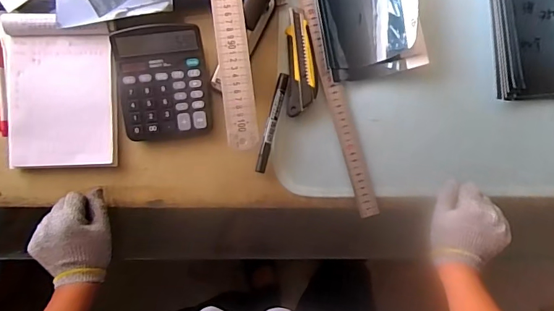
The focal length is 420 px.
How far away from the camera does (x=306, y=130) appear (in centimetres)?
59.2

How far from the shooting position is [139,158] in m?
0.573

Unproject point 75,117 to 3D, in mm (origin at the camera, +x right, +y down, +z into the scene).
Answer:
(-266, -50, 552)

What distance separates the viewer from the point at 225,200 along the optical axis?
0.585 m

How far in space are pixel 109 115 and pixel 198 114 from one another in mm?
118

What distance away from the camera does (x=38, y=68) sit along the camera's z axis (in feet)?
1.839

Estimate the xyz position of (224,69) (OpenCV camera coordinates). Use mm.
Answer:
(-66, -108, 529)

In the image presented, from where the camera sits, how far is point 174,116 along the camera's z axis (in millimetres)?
563

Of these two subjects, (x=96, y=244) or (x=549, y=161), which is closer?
(x=96, y=244)

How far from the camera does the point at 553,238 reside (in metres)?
1.339

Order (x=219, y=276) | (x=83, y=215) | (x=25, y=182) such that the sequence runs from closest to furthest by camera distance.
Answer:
(x=83, y=215) → (x=25, y=182) → (x=219, y=276)

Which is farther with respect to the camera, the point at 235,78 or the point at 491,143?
the point at 491,143

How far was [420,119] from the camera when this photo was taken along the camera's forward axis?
633 mm

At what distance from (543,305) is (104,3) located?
4.917 feet

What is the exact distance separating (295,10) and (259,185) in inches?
9.68

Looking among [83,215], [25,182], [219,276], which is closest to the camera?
[83,215]

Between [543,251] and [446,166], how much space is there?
97.0cm

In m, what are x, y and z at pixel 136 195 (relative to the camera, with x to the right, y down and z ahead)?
(-0.191, 0.055, 0.568)

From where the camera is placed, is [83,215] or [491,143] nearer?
[83,215]

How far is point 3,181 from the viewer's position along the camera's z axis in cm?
55.3

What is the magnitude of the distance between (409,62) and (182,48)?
0.997 ft

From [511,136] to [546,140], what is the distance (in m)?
0.053

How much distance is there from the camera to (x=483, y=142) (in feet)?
2.026
